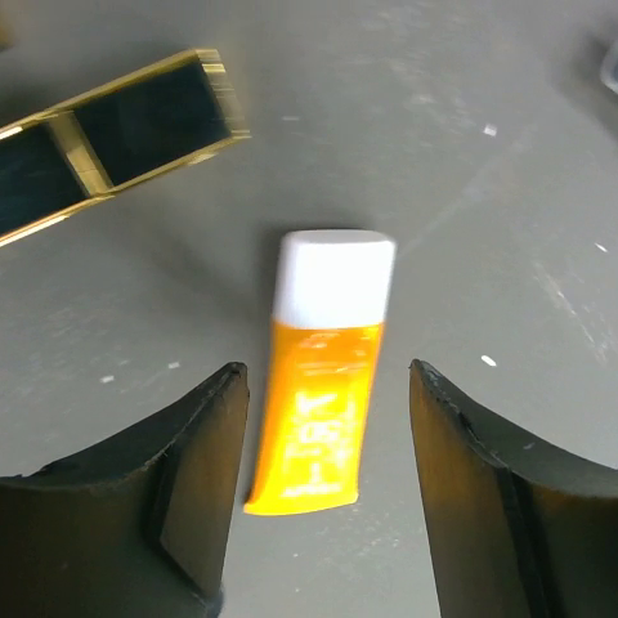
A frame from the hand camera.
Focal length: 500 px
### How broad is the orange tube? I need it in m.
0.037 metres.

### quick check: the black-gold palette or the orange tube closer to cam?
The black-gold palette.

### What's the distance to the white cap from the camera position? I need it in m.
0.156 metres.

